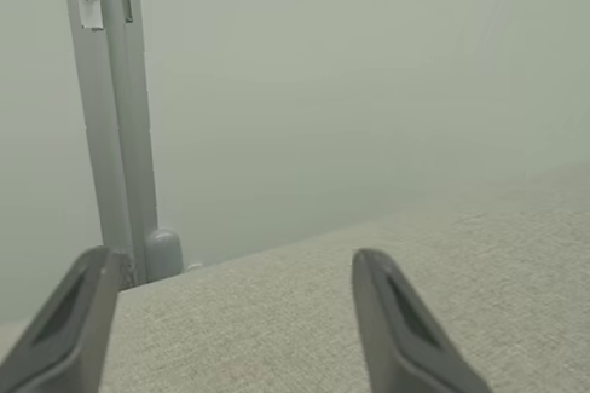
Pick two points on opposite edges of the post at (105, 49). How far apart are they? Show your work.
True size ≈ 6.9 cm
Opposite edges: (74, 54), (144, 45)
Size in pixels = sqrt((144 - 74)^2 + (54 - 45)^2) = 71 px
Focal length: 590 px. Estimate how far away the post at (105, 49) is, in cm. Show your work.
Depth = focal length * true size / size in pixels = 590 * 6.9 / 71 = 57.3 cm
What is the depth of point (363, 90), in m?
0.71
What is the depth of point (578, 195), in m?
0.43
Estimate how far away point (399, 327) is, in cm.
8.5
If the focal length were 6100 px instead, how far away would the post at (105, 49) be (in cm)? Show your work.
Depth = focal length * true size / size in pixels = 6100 * 6.9 / 71 = 592.8 cm
